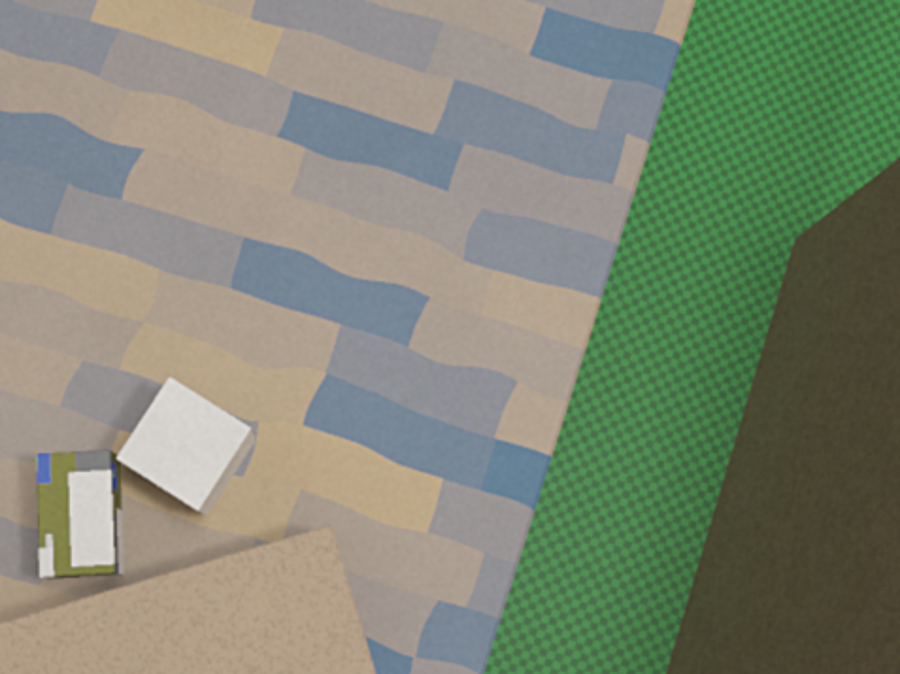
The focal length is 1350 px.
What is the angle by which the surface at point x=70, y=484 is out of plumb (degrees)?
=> 90
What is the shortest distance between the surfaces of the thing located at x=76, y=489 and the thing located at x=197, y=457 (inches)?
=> 0.2
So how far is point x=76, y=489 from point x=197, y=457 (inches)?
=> 2.5
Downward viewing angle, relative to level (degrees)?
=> 77
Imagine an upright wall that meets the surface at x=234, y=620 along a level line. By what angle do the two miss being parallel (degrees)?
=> 90
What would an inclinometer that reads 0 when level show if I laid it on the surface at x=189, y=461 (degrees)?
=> 0
